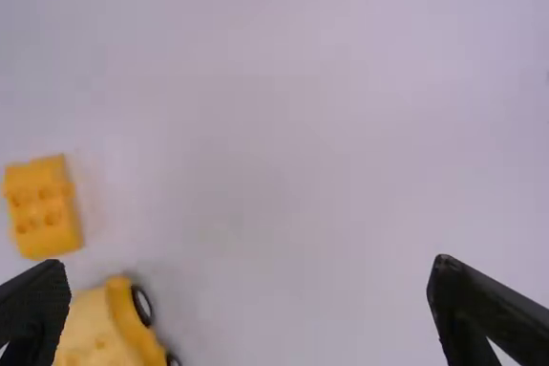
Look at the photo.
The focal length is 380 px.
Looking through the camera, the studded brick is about 8.6 inches away.
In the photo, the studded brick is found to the left of the gripper.
